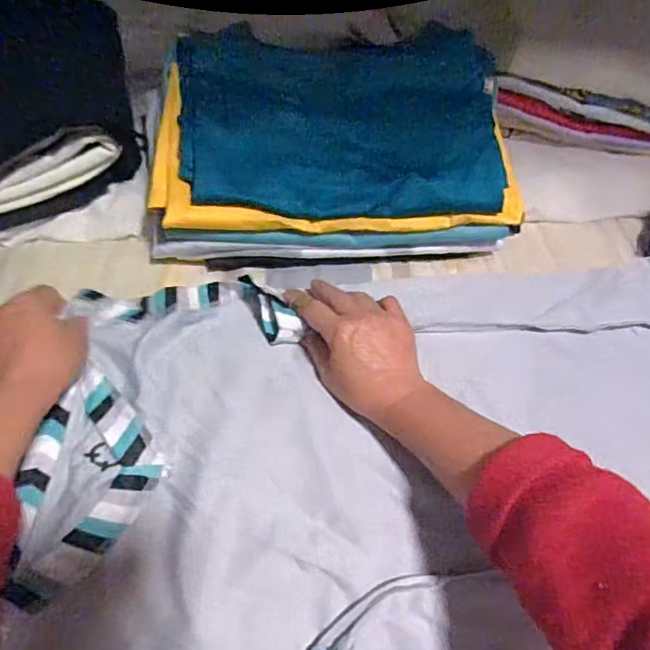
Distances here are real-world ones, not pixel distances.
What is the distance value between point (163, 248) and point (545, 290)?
383 mm

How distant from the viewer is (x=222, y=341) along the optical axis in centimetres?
46.4

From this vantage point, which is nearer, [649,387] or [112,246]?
[649,387]

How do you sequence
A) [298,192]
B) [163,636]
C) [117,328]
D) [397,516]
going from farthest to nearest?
1. [298,192]
2. [117,328]
3. [397,516]
4. [163,636]

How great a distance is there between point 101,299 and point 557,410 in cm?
41.0

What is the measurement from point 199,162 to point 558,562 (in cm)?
41.7

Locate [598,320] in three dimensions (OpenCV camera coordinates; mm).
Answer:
(266, -5, 527)

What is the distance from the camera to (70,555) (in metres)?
0.361

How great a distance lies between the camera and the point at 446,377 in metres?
0.468

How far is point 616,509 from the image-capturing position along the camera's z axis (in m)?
0.283

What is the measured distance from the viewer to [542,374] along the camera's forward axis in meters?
0.481

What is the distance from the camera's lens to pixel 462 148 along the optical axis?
21.14 inches

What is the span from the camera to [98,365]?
1.428 feet

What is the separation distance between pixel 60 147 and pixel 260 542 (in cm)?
39.9

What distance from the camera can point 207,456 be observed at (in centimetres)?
40.4

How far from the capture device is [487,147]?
0.539m

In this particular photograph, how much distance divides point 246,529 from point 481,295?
322 mm

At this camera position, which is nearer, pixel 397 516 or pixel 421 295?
pixel 397 516

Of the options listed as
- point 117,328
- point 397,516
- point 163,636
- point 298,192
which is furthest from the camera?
point 298,192

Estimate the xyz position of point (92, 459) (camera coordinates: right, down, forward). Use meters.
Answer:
(-0.170, 0.098, 0.396)

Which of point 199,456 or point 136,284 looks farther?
point 136,284

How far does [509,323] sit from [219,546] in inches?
12.96

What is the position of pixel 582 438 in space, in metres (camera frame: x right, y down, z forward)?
(0.212, 0.094, 0.446)
